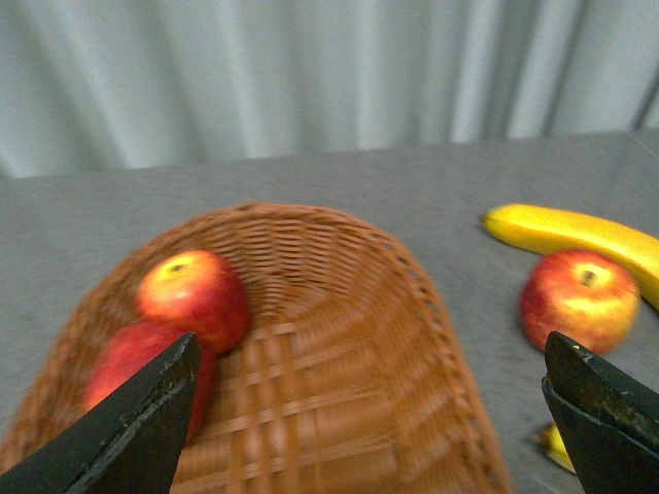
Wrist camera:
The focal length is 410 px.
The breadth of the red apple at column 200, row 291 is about 2.9 inches.
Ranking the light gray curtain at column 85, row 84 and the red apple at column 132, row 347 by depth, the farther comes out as the light gray curtain.
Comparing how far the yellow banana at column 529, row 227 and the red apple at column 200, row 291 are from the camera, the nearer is the red apple.
